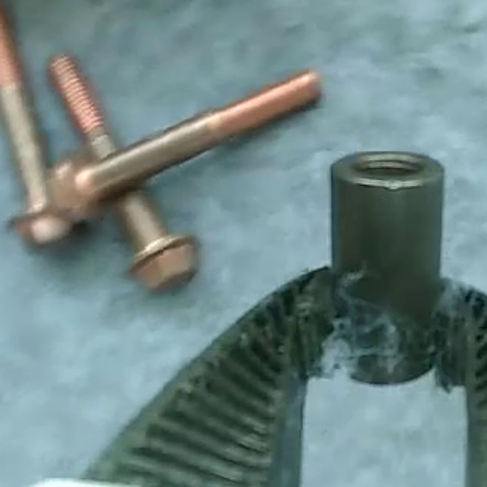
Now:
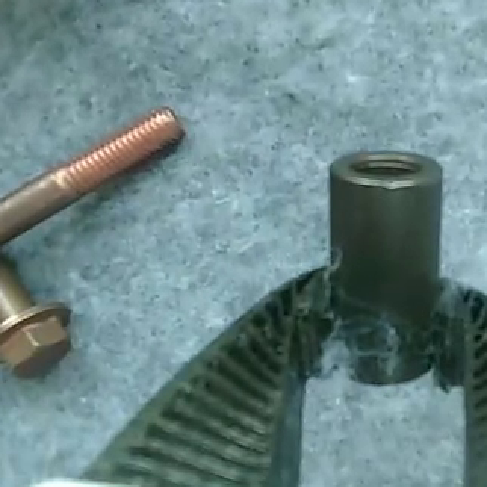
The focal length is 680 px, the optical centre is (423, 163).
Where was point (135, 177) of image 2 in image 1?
[280, 124]
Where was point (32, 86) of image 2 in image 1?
[194, 29]
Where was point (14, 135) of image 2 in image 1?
[172, 71]
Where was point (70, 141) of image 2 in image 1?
[223, 84]
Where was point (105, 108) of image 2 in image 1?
[258, 58]
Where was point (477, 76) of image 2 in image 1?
out of view
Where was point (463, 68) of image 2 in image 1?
out of view
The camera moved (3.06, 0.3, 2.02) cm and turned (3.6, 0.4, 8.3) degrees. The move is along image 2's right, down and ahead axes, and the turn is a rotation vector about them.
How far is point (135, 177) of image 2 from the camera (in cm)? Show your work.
In image 1: (280, 124)
Lens distortion: small
Corrected for the turn = (280, 124) rotated by (-3.6, -0.4, -8.3) degrees = (274, 188)
Parallax in x = 274 − 135 = 139 px
Pixels from centre = 274 − 423 = -149 px
Depth = (focal length × move right − pixels from centre × move ahead) ÷ parallax = (680 × 3.06 − (-149) × 2.02) ÷ 139 = (2080.8 − (-300.98)) ÷ 139 = 2381.78 ÷ 139 = 17.1 cm
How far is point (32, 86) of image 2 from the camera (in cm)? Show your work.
In image 1: (194, 29)
Lens distortion: small
Corrected for the turn = (194, 29) rotated by (-3.6, -0.4, -8.3) degrees = (177, 107)
Parallax in x = 177 − 32 = 145 px
Pixels from centre = 177 − 423 = -246 px
Depth = (focal length × move right − pixels from centre × move ahead) ÷ parallax = (680 × 3.06 − (-246) × 2.02) ÷ 145 = (2080.8 − (-496.92)) ÷ 145 = 2577.72 ÷ 145 = 17.8 cm
